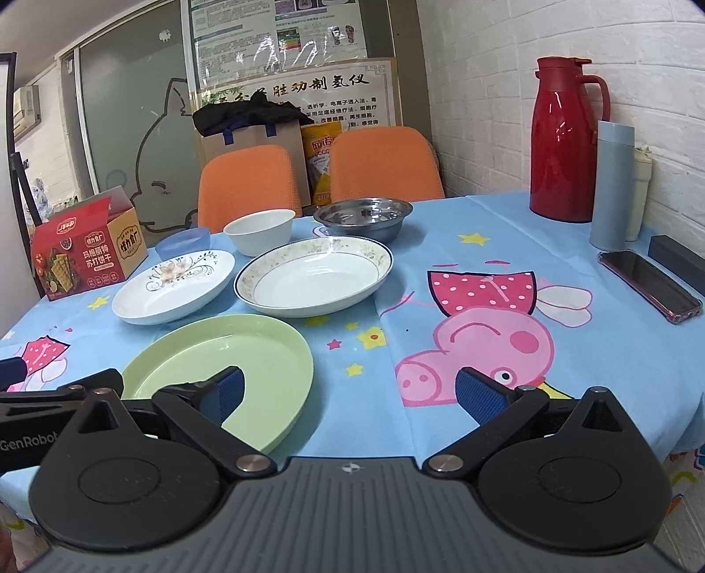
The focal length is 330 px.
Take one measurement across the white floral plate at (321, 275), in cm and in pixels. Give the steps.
Physical span ≈ 17.2 cm
Edge pixels: (235, 292), (392, 261)
Span in pixels = √((392 - 235)² + (292 - 261)²) = 160 px
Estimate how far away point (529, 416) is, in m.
0.071
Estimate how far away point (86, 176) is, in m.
1.349
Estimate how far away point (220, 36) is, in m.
1.109
